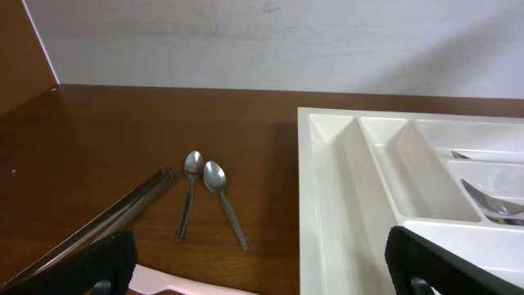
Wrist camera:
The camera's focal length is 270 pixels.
Distance from the fingertips to the fork near (x=503, y=207): 0.37 meters.
The gap between the jaw tips and the utensil near (x=214, y=172) is about 0.26 meters.
